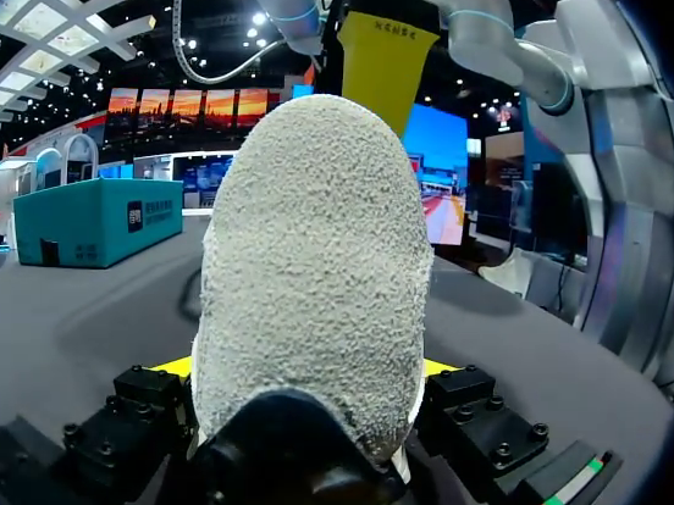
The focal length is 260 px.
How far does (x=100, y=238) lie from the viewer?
0.868 feet

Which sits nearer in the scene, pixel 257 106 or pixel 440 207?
pixel 440 207

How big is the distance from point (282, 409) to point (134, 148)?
6.267 metres

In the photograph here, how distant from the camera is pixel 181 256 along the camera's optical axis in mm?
382

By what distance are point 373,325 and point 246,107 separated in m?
5.763

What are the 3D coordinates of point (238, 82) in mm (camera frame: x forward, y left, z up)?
(4287, 1964, 3622)

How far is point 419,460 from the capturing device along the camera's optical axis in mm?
84

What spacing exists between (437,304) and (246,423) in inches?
10.42

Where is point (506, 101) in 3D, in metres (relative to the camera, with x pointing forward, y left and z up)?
(3.635, -3.398, 2.985)

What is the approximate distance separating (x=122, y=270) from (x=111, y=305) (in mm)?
138

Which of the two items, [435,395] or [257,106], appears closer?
[435,395]

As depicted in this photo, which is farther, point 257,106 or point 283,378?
point 257,106

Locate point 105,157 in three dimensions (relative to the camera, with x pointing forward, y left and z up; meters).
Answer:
(3.722, 5.063, 2.228)

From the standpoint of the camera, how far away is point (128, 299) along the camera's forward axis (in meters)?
0.203

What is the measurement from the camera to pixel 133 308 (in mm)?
189

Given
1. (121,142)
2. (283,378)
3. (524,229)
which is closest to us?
(283,378)

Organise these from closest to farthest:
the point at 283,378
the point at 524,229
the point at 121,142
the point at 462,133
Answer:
the point at 283,378 → the point at 524,229 → the point at 462,133 → the point at 121,142

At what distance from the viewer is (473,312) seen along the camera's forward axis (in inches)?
9.92

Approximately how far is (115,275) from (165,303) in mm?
147

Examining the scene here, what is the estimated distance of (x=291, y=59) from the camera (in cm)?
430.9

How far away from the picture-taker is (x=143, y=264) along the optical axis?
12.57 inches

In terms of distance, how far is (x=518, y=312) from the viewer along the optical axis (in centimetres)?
25.1

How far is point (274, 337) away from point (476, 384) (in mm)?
61
